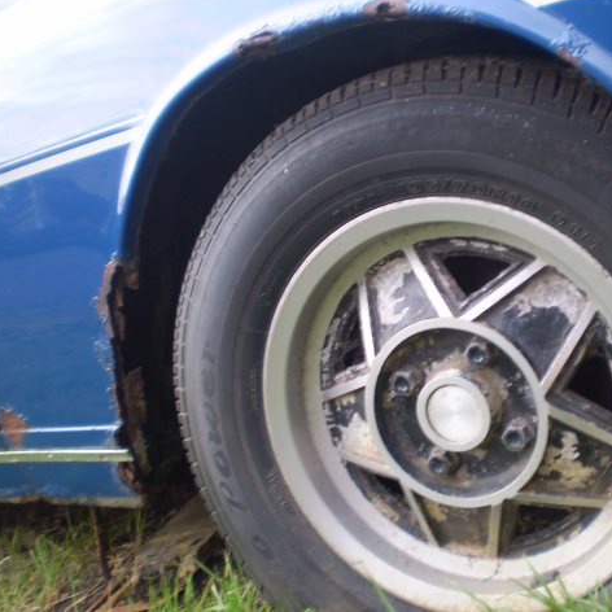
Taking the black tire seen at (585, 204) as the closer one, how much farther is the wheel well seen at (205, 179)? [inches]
Roughly 9.0 inches
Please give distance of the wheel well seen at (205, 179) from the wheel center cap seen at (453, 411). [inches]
Roughly 14.4 inches
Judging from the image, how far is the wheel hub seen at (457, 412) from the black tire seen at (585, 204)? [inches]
Roughly 9.3 inches
